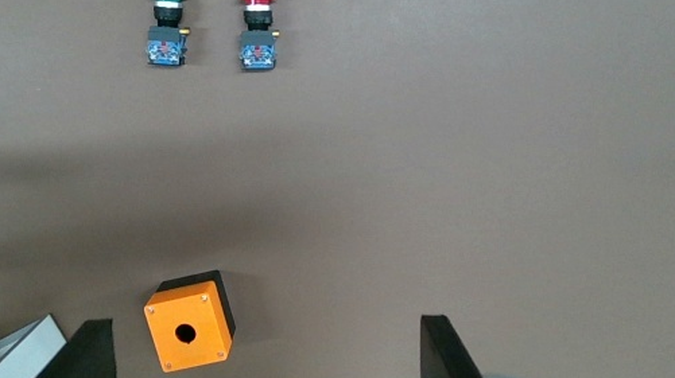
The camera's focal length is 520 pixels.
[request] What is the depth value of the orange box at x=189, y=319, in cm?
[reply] Estimated at 54.6 cm.
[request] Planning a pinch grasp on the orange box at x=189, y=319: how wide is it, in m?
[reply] Close to 0.087 m.
